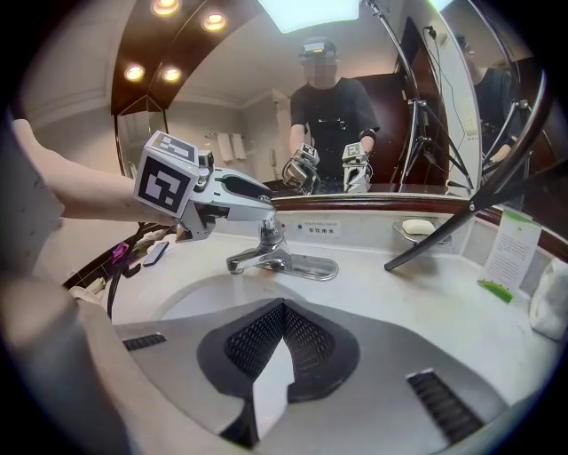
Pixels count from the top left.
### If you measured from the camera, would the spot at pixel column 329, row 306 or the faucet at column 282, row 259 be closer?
Closer: the spot at pixel column 329, row 306

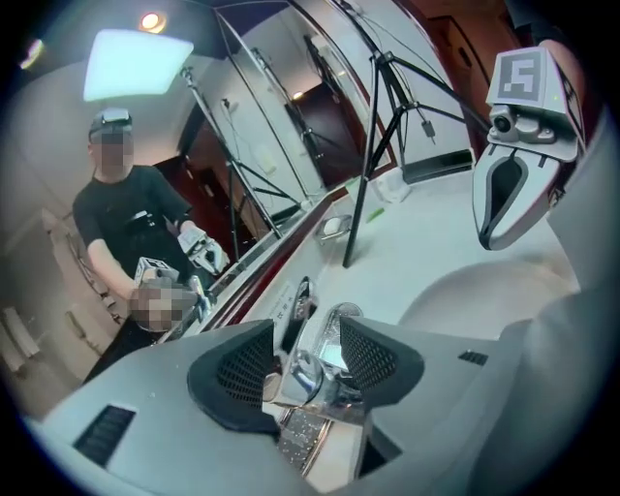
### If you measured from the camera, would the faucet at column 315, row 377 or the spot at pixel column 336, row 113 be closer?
Closer: the faucet at column 315, row 377

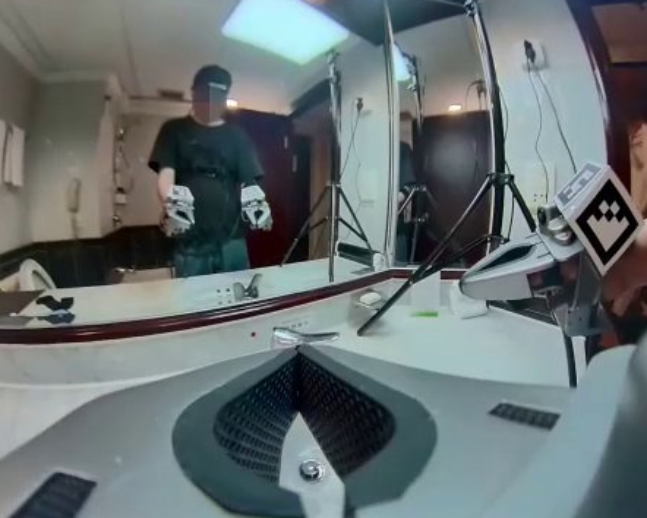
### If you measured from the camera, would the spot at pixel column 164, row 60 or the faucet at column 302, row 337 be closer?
Closer: the faucet at column 302, row 337

